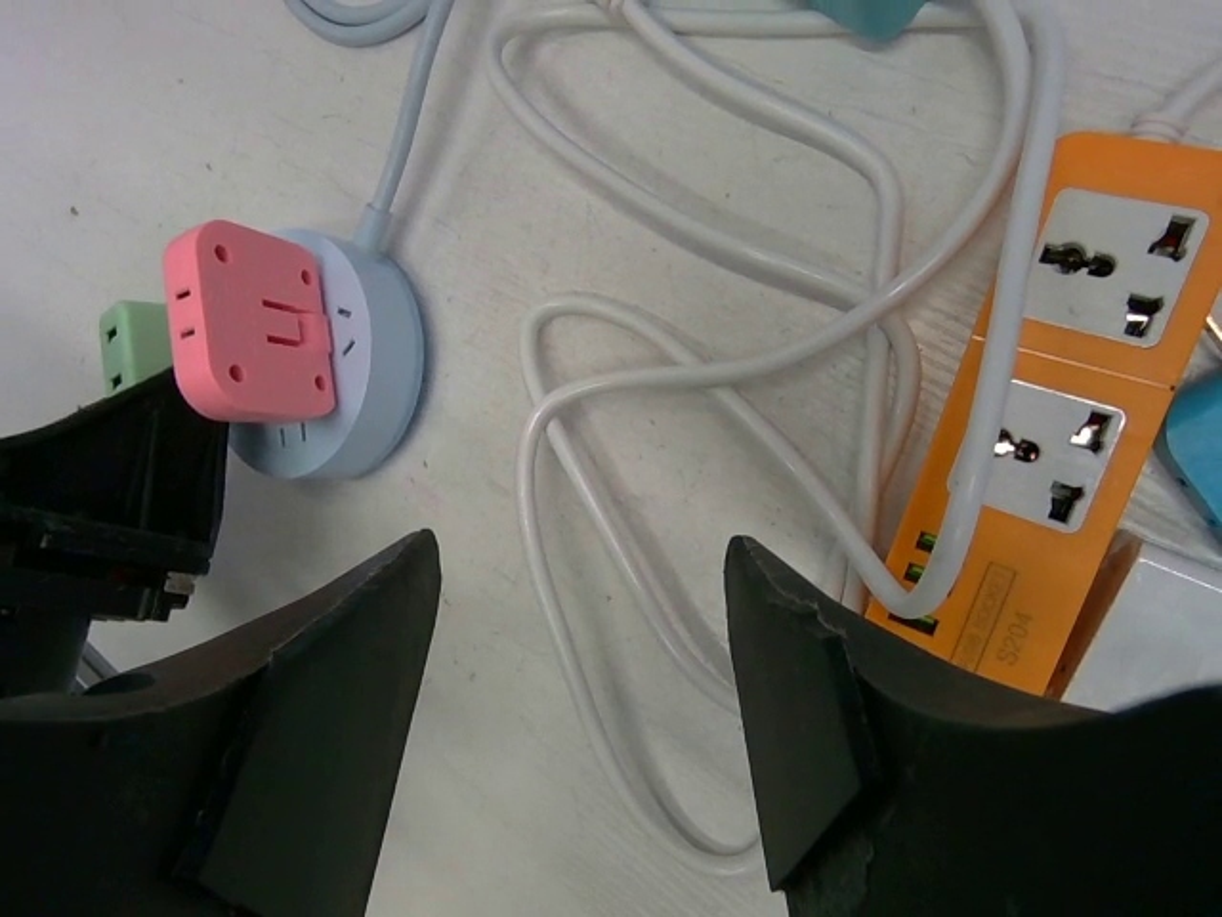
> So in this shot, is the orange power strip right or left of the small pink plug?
right
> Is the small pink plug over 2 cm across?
yes
